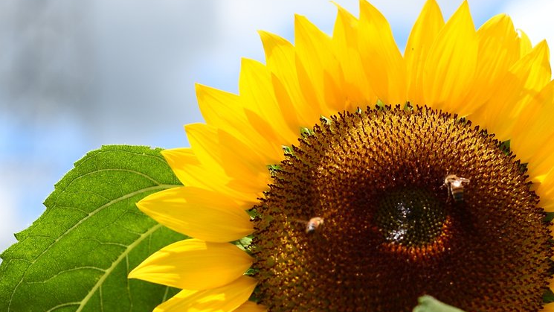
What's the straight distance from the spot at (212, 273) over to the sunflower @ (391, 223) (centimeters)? 8.2 centimeters
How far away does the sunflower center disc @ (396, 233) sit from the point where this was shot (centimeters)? 66.2 centimeters
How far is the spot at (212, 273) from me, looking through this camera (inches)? 25.8 inches
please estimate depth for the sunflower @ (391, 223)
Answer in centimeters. 66.4 centimeters
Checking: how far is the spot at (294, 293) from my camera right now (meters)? 0.652 meters
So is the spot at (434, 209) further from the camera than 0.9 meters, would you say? no
